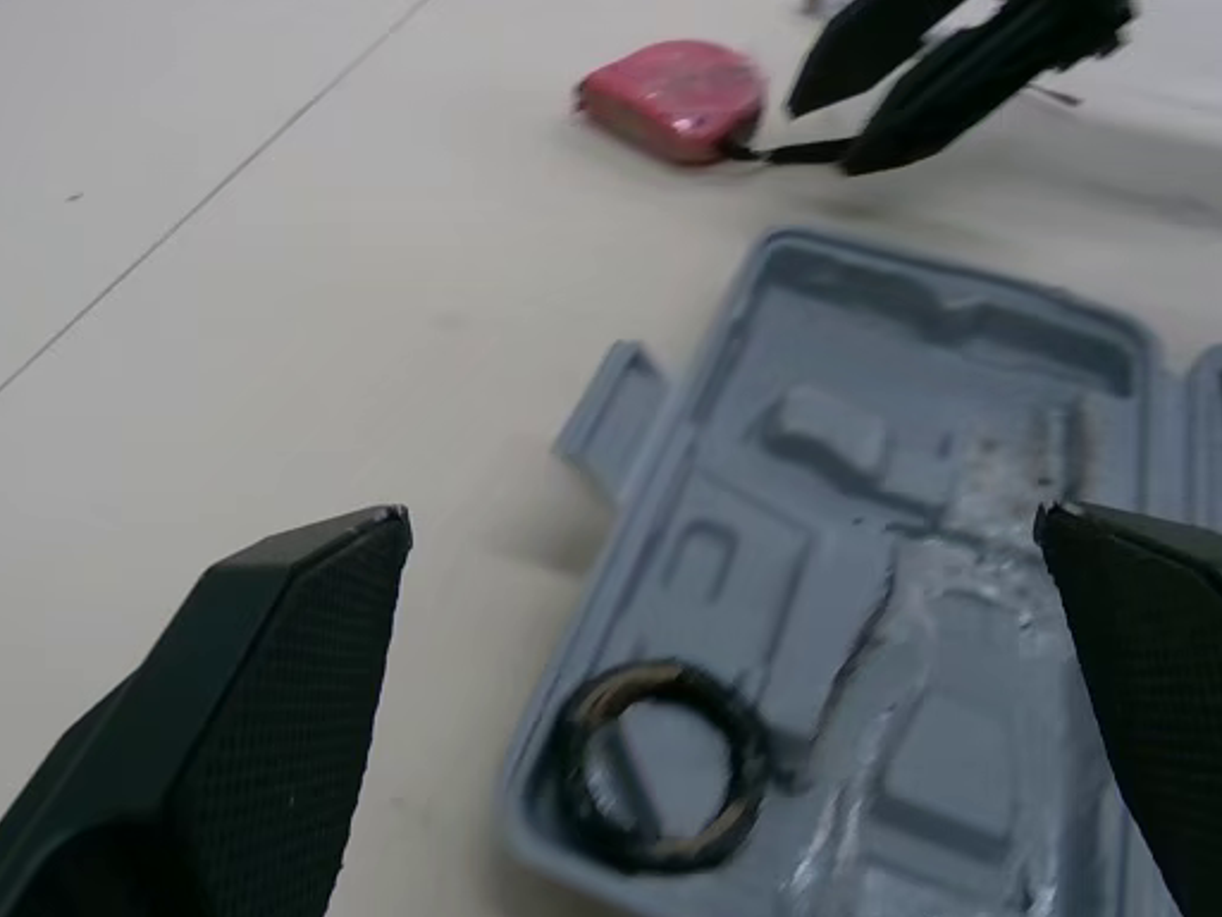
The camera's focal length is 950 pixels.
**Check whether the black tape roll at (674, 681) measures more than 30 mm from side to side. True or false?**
True.

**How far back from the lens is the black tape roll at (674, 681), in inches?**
7.9

